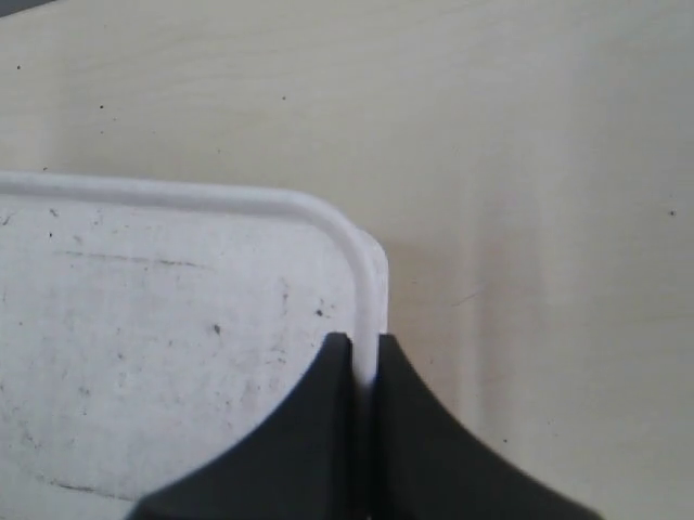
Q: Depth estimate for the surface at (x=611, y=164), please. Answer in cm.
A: 18.9 cm
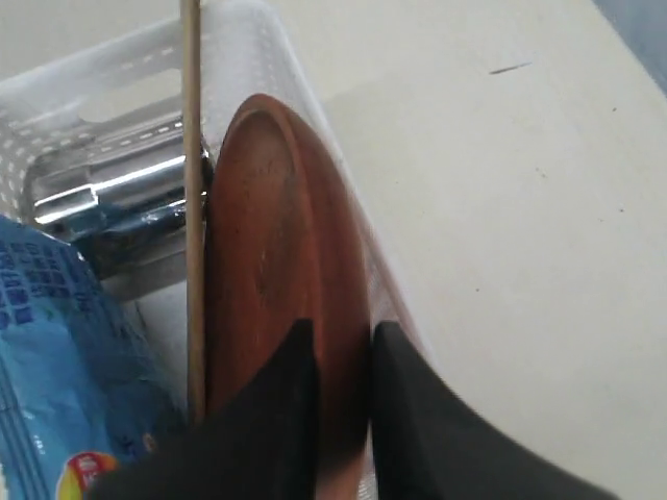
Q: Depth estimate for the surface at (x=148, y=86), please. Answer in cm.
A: 30.9 cm
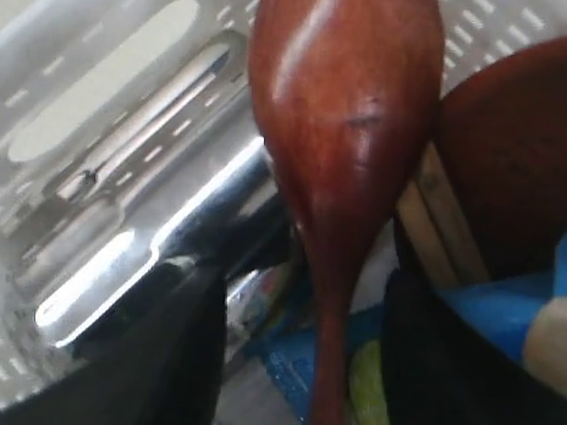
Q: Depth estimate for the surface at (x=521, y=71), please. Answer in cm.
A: 10.4 cm
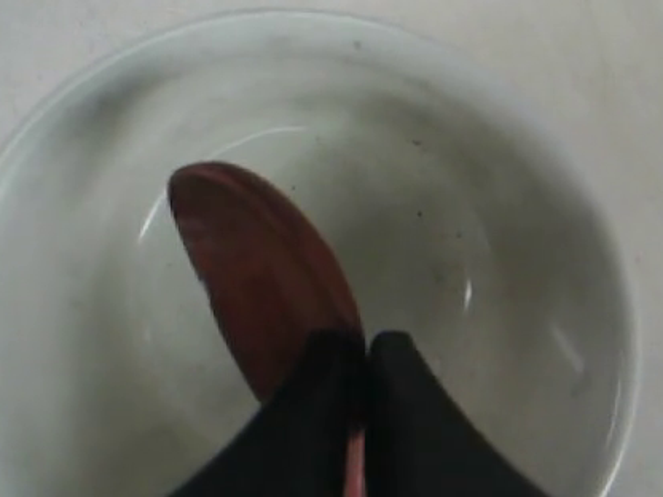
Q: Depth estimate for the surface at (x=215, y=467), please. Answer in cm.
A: 7.9 cm
